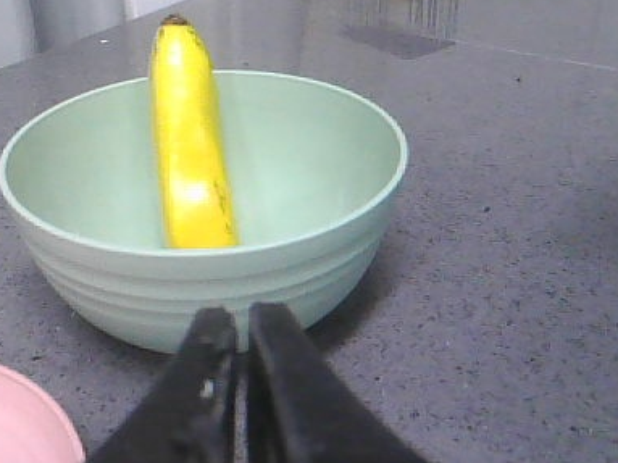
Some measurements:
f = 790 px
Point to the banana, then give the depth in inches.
(187, 142), 16.7 inches
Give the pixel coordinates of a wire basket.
no wire basket in this image
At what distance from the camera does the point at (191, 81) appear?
16.9 inches
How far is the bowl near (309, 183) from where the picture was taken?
18.1 inches
